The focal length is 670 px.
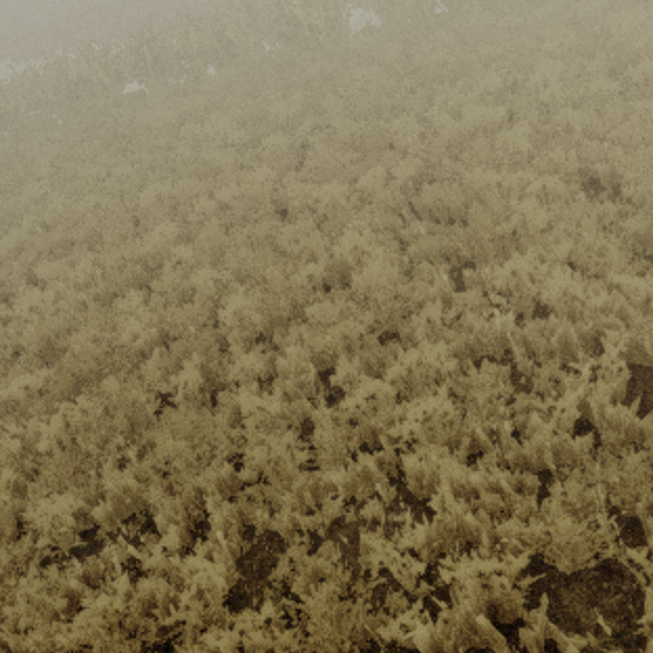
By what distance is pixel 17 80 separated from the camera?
21.1m

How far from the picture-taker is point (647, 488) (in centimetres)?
465

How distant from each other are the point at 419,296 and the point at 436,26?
10.8m

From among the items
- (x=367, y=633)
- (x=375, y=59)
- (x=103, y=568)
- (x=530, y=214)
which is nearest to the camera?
(x=367, y=633)

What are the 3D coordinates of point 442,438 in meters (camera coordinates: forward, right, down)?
(5.63, 0.92, 0.83)

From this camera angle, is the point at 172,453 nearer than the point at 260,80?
Yes

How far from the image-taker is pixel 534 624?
4.36m

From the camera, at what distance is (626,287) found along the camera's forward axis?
6177mm

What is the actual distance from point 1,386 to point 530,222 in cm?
607

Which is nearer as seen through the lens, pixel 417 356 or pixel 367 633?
pixel 367 633

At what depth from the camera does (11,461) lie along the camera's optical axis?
6.69m

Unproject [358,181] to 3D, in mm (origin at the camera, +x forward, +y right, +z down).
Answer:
(9230, 460, -2087)

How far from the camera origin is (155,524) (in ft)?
20.0

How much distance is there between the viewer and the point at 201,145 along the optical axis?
40.9ft

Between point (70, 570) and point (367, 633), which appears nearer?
point (367, 633)

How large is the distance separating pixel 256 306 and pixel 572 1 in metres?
11.5

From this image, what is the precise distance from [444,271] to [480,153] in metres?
2.13

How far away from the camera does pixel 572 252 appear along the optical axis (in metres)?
7.19

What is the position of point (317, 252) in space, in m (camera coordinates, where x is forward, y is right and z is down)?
(7.90, -0.11, -0.92)

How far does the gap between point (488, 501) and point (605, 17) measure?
35.6 feet

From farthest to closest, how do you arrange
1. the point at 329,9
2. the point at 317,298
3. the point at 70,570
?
the point at 329,9
the point at 317,298
the point at 70,570

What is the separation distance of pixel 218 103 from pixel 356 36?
13.0 ft

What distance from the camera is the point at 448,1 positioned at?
632 inches
